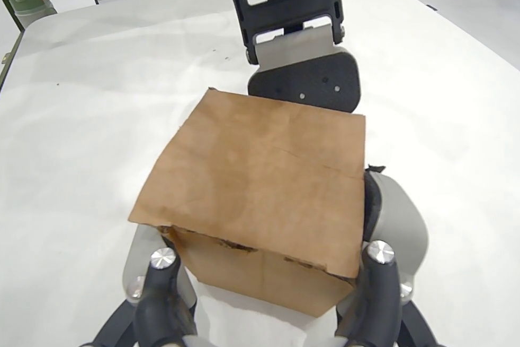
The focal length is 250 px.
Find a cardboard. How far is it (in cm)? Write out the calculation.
Location: (254, 191)
Opposite edges: (156, 161), (362, 223)
Size in the image = √((362 - 156)² + (223 - 161)²) = 215 px
Actual size ≈ 8.0 cm
Distance = focal length × actual size / size in the image = 250 × 8.0 / 215 = 9.3 cm
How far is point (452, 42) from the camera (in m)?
0.317
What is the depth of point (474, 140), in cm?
22.3
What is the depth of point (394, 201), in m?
0.090
